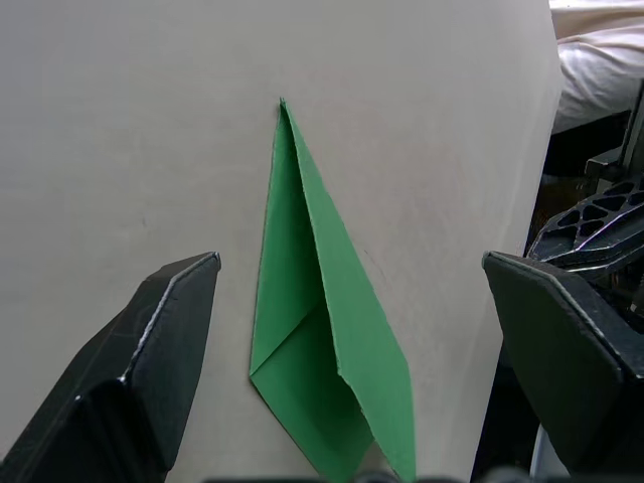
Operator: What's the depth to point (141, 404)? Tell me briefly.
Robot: Looks like 2.4 inches.
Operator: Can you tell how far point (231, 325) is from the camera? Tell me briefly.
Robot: Estimated at 4.4 inches.
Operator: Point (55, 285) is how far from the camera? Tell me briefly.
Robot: 3.2 inches, roughly.
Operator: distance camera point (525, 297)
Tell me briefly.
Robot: It's roughly 3.2 inches from the lens.
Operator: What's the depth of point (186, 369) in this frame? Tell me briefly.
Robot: I'd estimate 3.0 inches.
